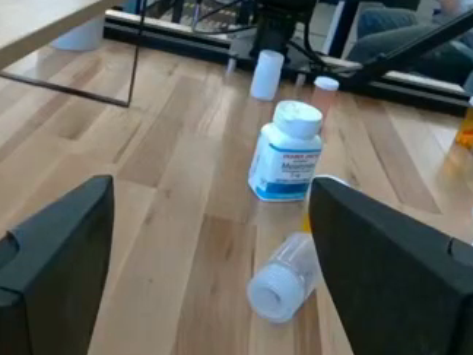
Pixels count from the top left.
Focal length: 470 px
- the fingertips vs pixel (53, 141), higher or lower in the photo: lower
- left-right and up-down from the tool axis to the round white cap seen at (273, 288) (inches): right 1.9 and down 5.6
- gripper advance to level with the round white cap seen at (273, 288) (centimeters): 14.0
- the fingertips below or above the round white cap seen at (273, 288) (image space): above
